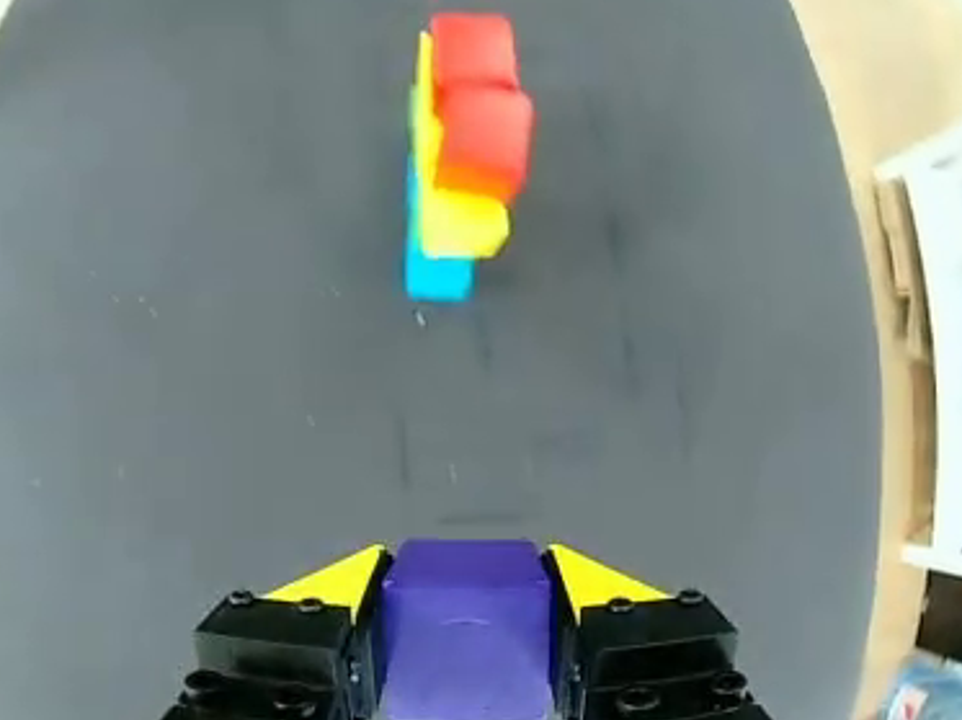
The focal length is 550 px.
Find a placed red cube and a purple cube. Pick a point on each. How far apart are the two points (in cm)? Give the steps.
Placed red cube: pixel (483, 122), depth ≈ 17.0 cm
Purple cube: pixel (465, 605), depth ≈ 9.5 cm
Gap in the image plane ≈ 12.5 cm
Depth gap = 17.0 - 9.5 = 7.5 cm
Straight-line distance = √(gap in the image plane² + depth gap²) = √(12.5² + 7.5²) = 14.6 cm
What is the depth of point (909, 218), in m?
1.213
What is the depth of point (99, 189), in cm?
25.4
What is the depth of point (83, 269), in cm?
25.0
